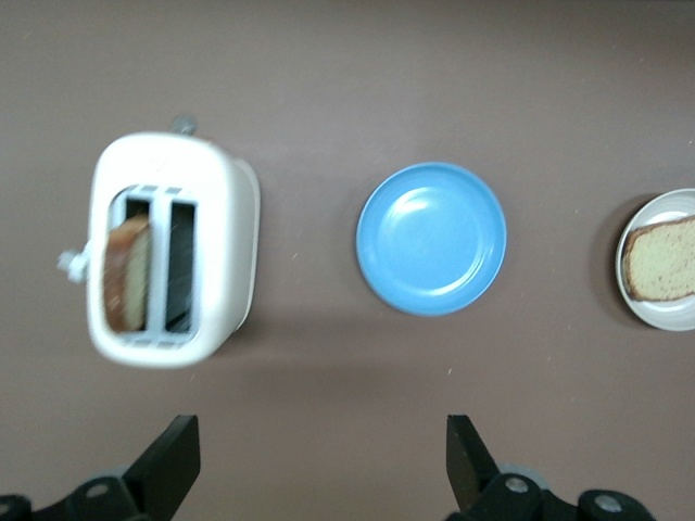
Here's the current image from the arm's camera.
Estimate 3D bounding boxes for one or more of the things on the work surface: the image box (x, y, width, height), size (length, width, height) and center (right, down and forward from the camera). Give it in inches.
blue plate: [356, 163, 150, 153]; [7.7, 7.6, 0.8]; [4.3, -1.1, 22.0] in

